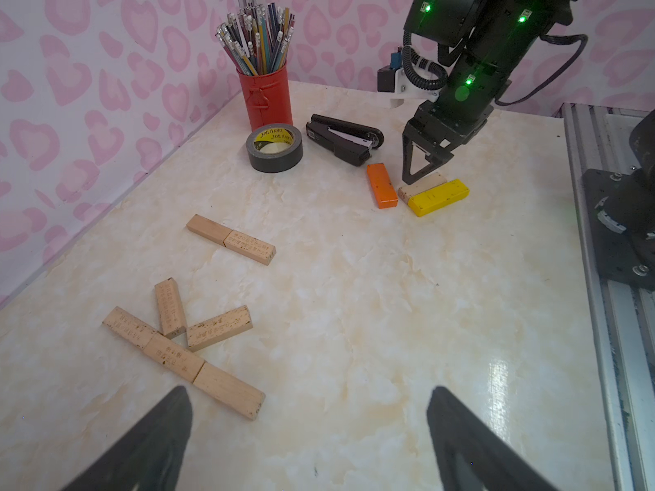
Estimate, in the real 3D scene, the distance from the black stapler @ (x=343, y=138) to pixel (x=408, y=412). Roughly is fine. Answer: 0.40 meters
Depth of pixel (x=299, y=362) from the viewer? Roughly is fine. Answer: 0.31 meters
is pixel (x=408, y=412) nearer to camera compared to the black stapler @ (x=343, y=138) Answer: yes
Is pixel (x=120, y=191) nearer than 0.2 meters to the camera or not? Answer: no
Pixel (x=93, y=232) and pixel (x=187, y=127): which one is nearer to the camera? Answer: pixel (x=93, y=232)
